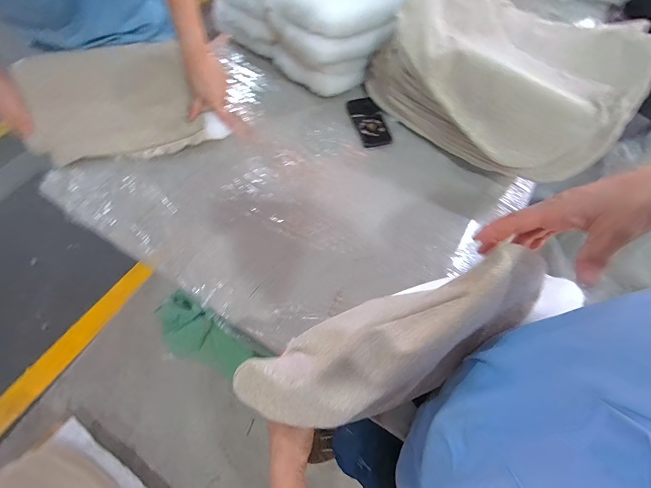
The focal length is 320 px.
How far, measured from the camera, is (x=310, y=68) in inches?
33.56

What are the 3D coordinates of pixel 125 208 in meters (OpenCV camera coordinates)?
(-0.440, -0.078, 0.697)

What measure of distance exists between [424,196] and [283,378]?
0.557 meters

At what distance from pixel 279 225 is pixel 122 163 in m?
0.409

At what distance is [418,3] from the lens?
2.136 ft

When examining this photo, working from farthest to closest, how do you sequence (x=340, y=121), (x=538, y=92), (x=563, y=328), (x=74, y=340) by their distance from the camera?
(x=74, y=340), (x=340, y=121), (x=538, y=92), (x=563, y=328)

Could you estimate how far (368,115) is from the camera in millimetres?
853

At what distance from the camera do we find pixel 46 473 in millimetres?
906

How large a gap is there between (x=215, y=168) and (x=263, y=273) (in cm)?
30.1

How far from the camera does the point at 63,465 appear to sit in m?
0.958

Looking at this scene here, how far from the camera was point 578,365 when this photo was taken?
0.240 m

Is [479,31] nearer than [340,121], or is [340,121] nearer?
[479,31]

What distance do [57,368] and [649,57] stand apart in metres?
2.141

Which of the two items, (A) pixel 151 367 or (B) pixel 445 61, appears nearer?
(B) pixel 445 61

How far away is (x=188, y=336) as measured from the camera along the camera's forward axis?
75.2cm

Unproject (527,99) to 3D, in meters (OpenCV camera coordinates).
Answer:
(0.398, -0.285, 0.626)

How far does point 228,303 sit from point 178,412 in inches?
35.59

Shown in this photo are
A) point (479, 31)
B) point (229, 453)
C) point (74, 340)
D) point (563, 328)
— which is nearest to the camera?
point (563, 328)

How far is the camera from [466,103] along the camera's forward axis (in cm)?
65.6

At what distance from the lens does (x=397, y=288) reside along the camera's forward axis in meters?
0.656

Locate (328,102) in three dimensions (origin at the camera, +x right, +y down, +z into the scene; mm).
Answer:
(7, -381, 857)

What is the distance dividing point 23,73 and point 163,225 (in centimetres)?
45.7

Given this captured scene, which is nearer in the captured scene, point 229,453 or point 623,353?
point 623,353
